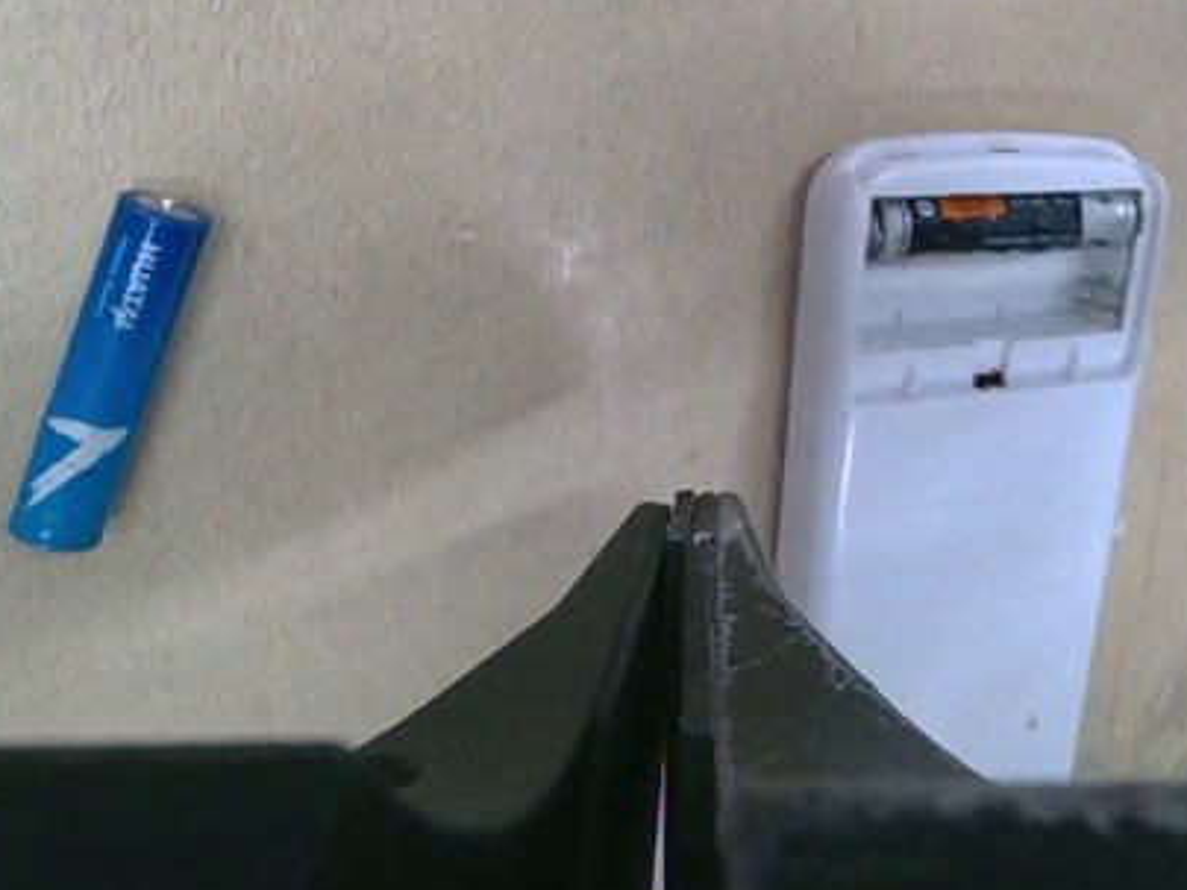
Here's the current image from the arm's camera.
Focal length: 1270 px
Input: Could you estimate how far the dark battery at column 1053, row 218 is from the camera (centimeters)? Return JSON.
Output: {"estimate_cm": 17.5}
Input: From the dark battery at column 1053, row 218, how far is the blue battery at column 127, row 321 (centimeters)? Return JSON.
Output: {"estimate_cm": 11.7}
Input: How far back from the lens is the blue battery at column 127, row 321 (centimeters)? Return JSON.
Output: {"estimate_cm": 13.9}
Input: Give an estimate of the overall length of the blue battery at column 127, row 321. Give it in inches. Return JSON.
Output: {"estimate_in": 1.7}
